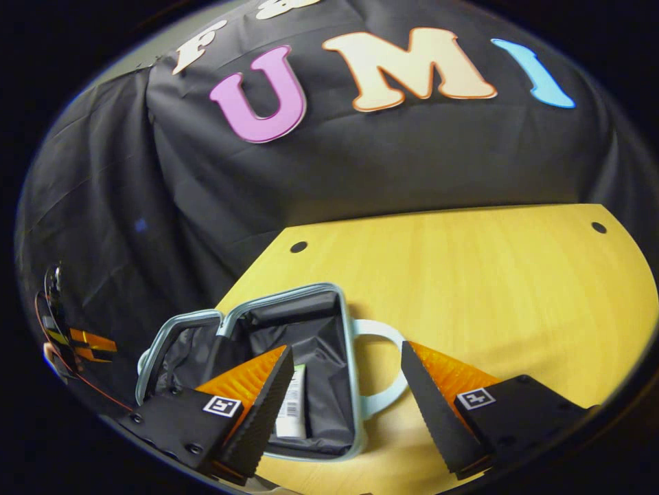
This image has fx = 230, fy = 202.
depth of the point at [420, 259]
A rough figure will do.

0.43 meters.

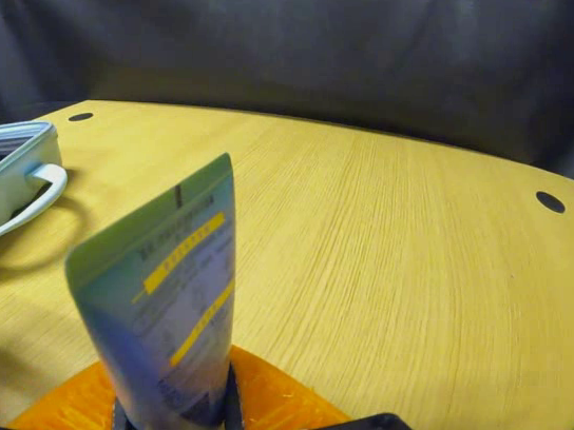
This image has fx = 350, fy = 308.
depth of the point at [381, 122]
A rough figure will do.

0.57 meters.

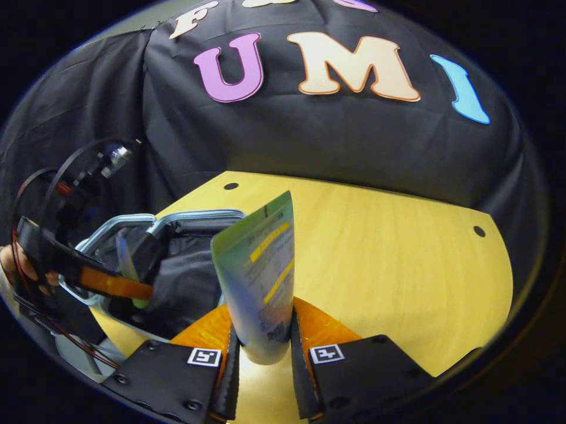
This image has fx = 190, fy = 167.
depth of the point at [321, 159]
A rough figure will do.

0.59 meters.

